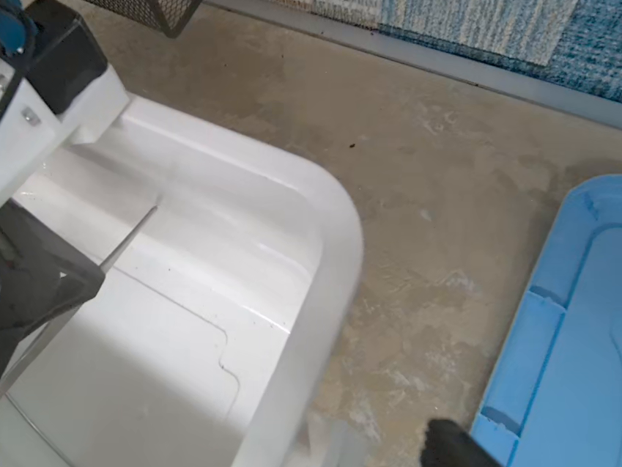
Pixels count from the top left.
**What's the z-distance of the spot at pixel (332, 337) from the camera? In centimetres, please. Use a full sentence.**
The range from the camera to the spot at pixel (332, 337) is 16.7 cm.

**So how far away from us is the spot at pixel (146, 267) in this picture? In centimetres, please. Use a full sentence.**
From the viewpoint of this photo, the spot at pixel (146, 267) is 35.5 cm away.

**What's the distance to the spot at pixel (441, 22) from the camera position? In centimetres, please. Use a full sentence.**
The z-distance from the camera to the spot at pixel (441, 22) is 42.0 cm.

**What's the camera depth reading for the spot at pixel (489, 20)? In centimetres, please. Use a full sentence.**
Looking through the camera, the spot at pixel (489, 20) is about 40.2 cm away.

**Estimate the camera's range to the spot at pixel (52, 259). In centimetres, please. Use a full sentence.**
The distance between the camera and the spot at pixel (52, 259) comes out to 18.2 cm.

**Estimate the distance between the camera and the spot at pixel (489, 347). In centimetres, please. Use a full sentence.**
The spot at pixel (489, 347) is at a depth of 33.5 cm.

**What's the depth to the spot at pixel (389, 274)? In centimetres, please. Use a full sentence.**
The range from the camera to the spot at pixel (389, 274) is 35.2 cm.

